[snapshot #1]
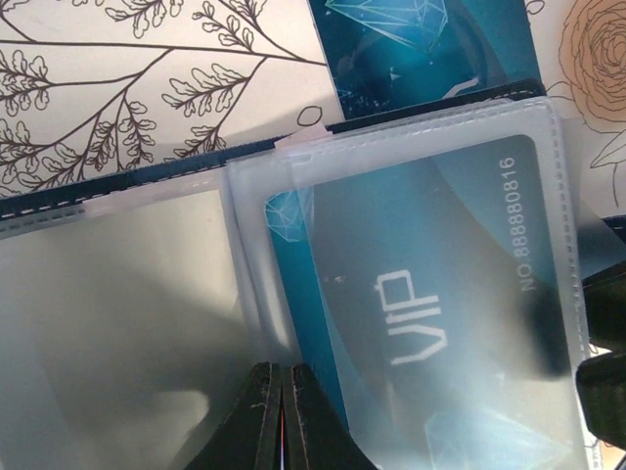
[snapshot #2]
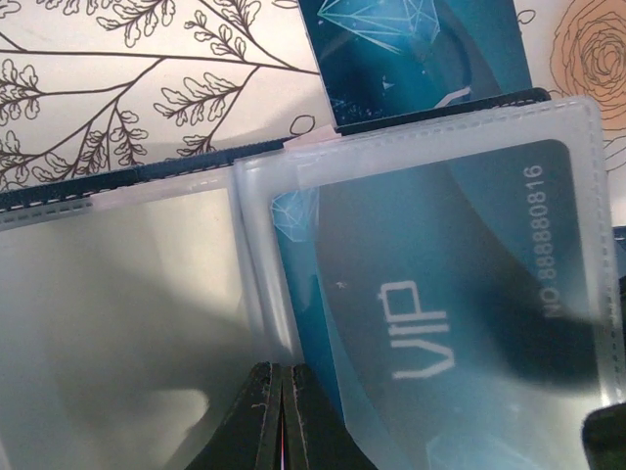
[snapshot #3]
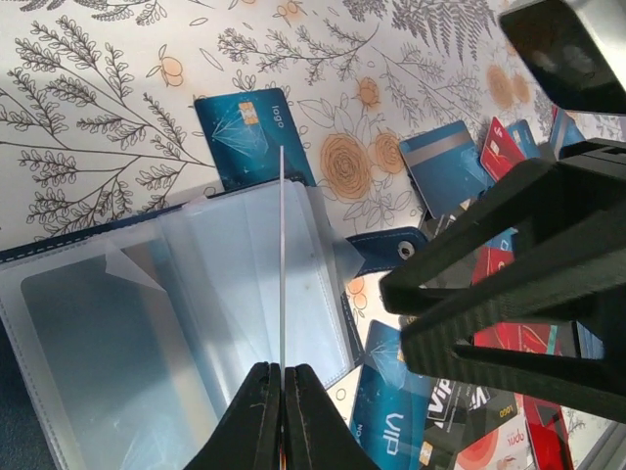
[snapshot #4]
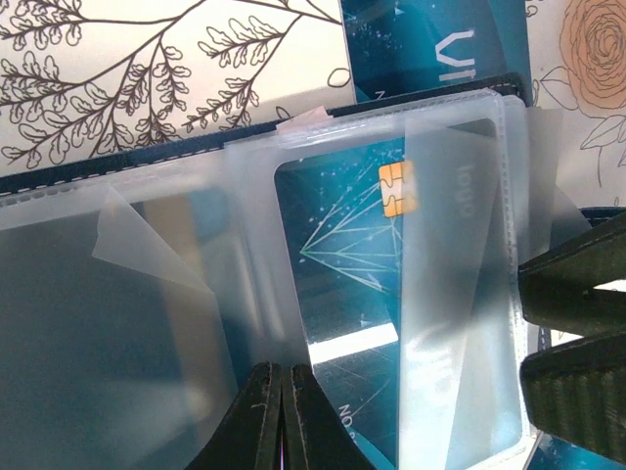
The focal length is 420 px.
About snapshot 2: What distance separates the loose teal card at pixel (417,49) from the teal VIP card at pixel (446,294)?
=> around 58 mm
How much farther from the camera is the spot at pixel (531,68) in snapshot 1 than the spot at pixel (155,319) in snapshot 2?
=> 25 mm
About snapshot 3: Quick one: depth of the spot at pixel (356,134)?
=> around 251 mm
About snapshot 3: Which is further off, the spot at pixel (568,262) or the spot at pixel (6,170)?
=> the spot at pixel (6,170)
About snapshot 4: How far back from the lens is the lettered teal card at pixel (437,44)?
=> around 107 mm
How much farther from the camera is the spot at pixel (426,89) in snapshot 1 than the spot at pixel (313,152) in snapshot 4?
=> 20 mm
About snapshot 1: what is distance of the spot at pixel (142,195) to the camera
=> around 84 mm
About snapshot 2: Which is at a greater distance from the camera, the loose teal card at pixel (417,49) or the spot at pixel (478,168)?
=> the loose teal card at pixel (417,49)
